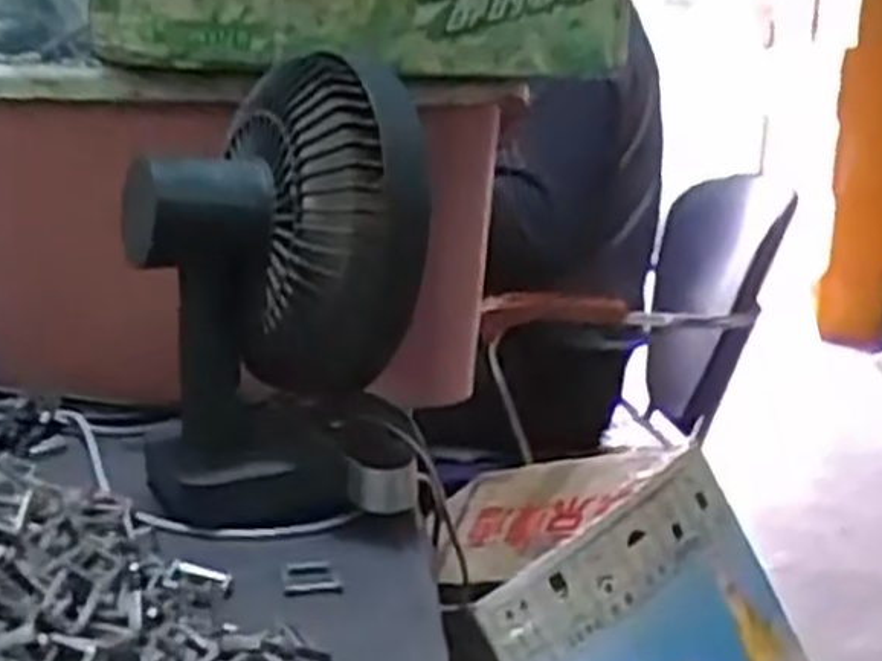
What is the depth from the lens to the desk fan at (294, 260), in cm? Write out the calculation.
Edge pixels: (277, 65), (274, 527)
Real size across the line of sight ≈ 24.1 cm
Size in pixels = √((277 - 274)² + (527 - 65)²) = 462 px
Focal length ≈ 1160 px
Distance = focal length · real size / size in pixels = 1160 · 24.1 / 462 = 60.5 cm
